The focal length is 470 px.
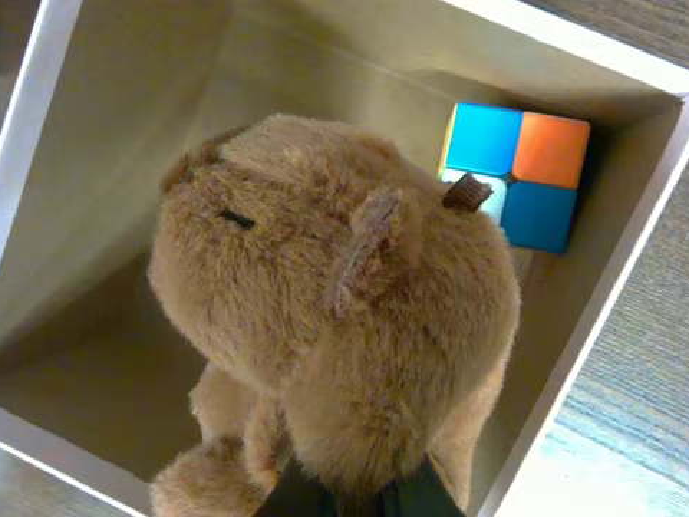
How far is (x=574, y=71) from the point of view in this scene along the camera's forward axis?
137mm

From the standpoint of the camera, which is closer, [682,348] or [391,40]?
[391,40]

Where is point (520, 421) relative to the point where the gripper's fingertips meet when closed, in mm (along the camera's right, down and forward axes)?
(53, 17, 51)

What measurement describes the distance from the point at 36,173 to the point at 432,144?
16.4 cm

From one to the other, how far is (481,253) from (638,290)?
0.175 m

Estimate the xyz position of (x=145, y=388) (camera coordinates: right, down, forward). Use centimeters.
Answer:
(-9.4, 6.1, 22.2)

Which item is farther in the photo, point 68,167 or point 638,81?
point 68,167

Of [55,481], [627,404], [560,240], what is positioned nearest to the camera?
[560,240]

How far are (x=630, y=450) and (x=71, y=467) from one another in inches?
9.63

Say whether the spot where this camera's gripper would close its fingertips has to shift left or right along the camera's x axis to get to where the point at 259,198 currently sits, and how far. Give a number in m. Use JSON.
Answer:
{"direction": "left", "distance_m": 0.018}

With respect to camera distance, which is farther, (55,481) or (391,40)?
(55,481)

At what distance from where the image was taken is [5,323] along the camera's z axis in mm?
175

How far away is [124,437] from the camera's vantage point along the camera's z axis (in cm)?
18.3

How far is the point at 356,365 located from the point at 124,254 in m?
0.199

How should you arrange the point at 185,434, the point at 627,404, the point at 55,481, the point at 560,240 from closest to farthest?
the point at 560,240, the point at 185,434, the point at 627,404, the point at 55,481

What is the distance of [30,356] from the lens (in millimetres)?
199

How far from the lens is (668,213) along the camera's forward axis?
0.212 metres

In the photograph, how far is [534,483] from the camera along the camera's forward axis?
23.3cm

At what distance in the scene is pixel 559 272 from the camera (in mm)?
171

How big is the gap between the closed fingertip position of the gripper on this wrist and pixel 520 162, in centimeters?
12.1

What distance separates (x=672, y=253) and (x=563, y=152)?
0.094 m

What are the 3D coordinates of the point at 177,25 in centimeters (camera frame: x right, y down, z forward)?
(-7.1, -9.9, 19.9)

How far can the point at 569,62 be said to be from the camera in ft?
0.439

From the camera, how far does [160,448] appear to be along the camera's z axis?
7.30 inches

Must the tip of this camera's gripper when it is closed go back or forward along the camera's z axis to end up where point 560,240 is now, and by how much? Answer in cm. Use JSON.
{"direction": "forward", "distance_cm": 7.6}

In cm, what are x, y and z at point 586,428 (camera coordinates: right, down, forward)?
(12.0, 8.5, 22.6)

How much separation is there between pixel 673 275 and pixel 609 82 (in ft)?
0.413
